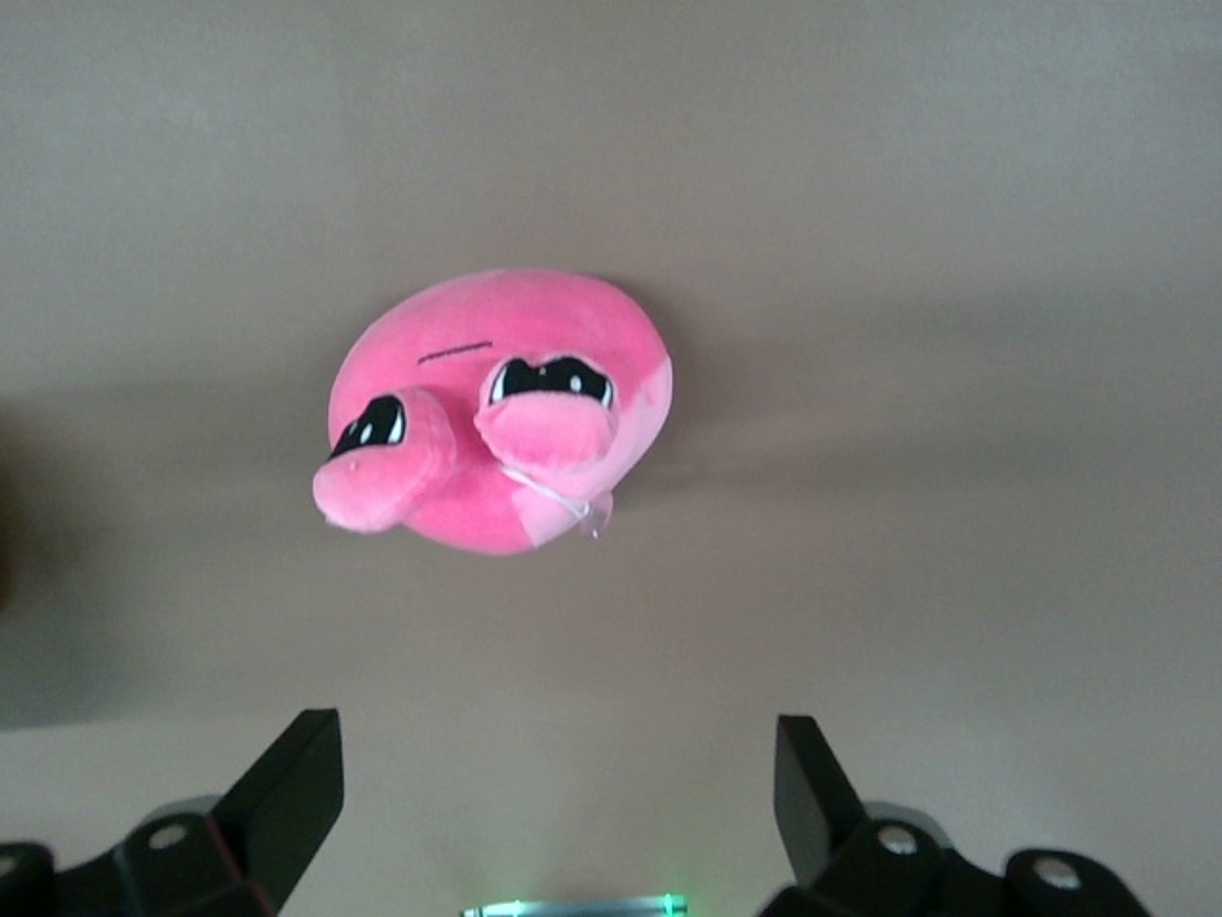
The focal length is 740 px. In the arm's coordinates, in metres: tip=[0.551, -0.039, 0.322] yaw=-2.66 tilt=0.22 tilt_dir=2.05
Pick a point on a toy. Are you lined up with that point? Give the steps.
Toy: pixel (493, 405)
Where the gripper would land: (585, 482)
Offset right in the picture ≈ -0.034 m
Offset up in the picture ≈ 0.038 m
Picture right, in the arm's axes = (cos(yaw), sin(yaw)) = (cos(-2.66), sin(-2.66)) = (-0.886, -0.463)
Picture up, in the arm's axes = (-sin(yaw), cos(yaw)) = (0.463, -0.886)
Move = offset right × picture right + offset up × picture up = -0.034 × (-0.886, -0.463) + 0.038 × (0.463, -0.886) = (0.048, -0.018) m
Goal = tip + move = (0.551, -0.039) + (0.048, -0.018) = (0.599, -0.057) m
Length of the move = √(0.048² + (-0.018)²) = 0.051 m
Lined up (within 0.02 m)? 0.051 ≥ 0.02, so no
